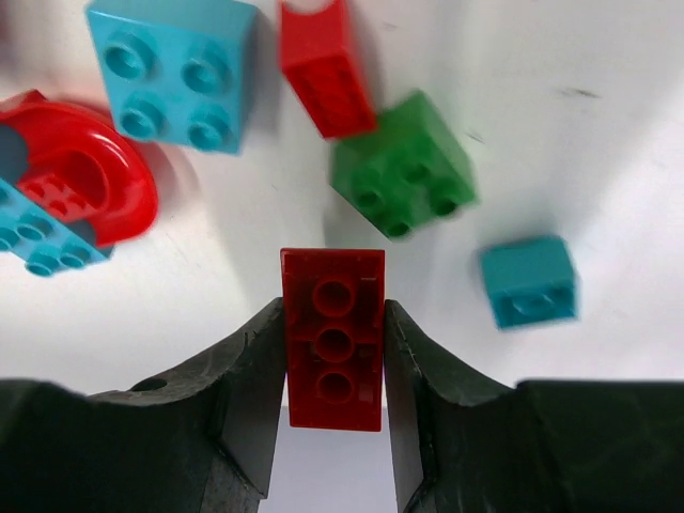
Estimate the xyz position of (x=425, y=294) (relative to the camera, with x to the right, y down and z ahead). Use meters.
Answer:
(0.036, 0.019, 0.197)

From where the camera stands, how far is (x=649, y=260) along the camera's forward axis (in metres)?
0.170

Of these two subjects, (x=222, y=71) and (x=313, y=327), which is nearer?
(x=222, y=71)

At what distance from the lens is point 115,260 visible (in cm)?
18.5

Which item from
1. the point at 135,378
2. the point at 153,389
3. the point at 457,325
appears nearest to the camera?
the point at 153,389

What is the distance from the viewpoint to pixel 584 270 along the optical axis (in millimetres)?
178

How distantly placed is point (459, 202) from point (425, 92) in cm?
3.2

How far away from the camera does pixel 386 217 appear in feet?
0.414

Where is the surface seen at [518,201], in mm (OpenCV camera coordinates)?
(59, -19, 147)

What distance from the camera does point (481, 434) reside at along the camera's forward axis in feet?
0.134

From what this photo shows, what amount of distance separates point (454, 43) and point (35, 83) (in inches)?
4.55

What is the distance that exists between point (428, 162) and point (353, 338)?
0.181 feet

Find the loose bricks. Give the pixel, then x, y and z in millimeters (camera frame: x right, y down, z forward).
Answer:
(176, 70), at (-39, -41, 93)

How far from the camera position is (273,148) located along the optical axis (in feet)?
0.435

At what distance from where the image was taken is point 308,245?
0.171 m

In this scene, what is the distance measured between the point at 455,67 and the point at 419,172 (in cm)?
2.8

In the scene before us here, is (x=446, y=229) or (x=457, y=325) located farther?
(x=457, y=325)

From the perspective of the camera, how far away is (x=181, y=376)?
7.9 cm
